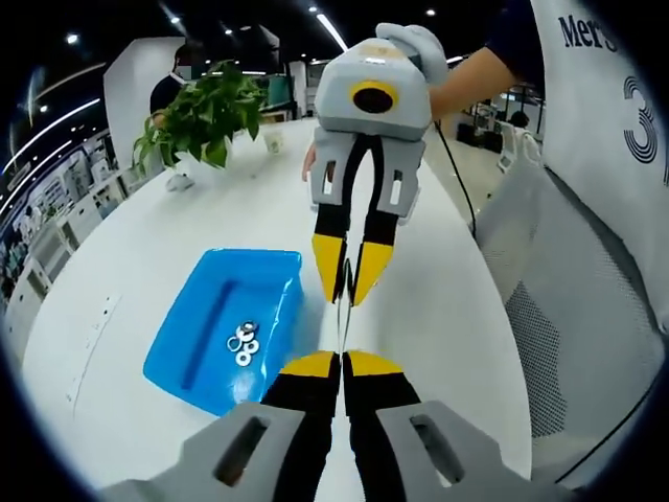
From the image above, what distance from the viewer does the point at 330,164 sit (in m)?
0.155

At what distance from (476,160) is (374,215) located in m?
4.149

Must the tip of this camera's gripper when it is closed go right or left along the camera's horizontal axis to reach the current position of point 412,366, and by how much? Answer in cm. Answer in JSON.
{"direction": "right", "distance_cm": 6.5}

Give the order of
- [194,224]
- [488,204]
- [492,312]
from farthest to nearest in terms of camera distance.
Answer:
[194,224] > [488,204] > [492,312]

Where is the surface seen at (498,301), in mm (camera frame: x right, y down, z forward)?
(198, 62, 215)

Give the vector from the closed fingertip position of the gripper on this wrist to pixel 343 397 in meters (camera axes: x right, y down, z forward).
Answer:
(0.001, 0.065, 0.041)

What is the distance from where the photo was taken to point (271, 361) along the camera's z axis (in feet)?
0.465

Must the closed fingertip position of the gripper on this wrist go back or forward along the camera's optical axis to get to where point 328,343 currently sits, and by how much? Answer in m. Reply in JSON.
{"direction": "forward", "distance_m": 0.083}

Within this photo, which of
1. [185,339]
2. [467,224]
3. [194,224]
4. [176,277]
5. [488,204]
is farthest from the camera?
[194,224]

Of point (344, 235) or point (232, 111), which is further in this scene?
point (232, 111)

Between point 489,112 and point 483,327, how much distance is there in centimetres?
592.2

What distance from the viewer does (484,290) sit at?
231mm

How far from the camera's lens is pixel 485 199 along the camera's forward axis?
1.991 meters

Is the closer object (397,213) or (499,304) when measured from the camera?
(397,213)

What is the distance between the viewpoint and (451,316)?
0.211m

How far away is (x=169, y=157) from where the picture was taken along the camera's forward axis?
0.419 meters

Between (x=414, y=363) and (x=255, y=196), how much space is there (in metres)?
0.432

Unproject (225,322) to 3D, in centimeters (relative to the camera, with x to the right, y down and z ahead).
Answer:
(-12.5, 7.9, 21.3)

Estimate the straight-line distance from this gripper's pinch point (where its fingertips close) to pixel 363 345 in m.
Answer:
0.088

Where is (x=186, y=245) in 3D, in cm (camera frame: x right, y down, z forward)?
(-27.2, -1.2, 32.8)

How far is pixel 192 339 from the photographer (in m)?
0.183

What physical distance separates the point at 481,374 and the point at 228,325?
0.267m

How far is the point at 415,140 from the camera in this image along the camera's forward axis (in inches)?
5.57

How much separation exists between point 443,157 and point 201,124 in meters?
3.632

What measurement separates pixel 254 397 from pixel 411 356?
0.486ft

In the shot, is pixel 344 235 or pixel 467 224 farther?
pixel 467 224

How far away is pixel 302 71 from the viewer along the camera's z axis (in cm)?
451.0
